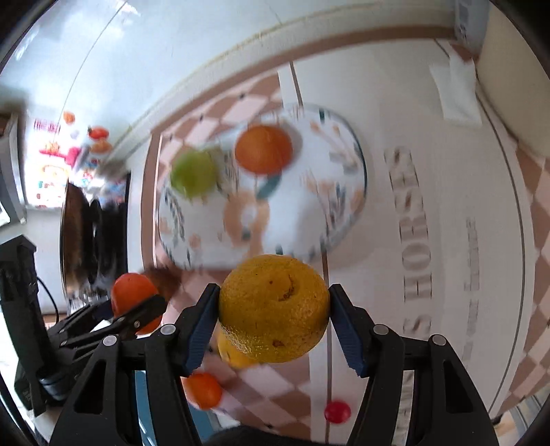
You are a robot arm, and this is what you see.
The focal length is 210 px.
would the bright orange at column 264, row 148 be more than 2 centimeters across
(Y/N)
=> Y
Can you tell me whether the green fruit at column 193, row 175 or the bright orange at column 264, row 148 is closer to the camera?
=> The bright orange
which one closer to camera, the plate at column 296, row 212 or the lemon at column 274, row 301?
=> The lemon
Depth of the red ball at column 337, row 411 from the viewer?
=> 15.4 centimeters
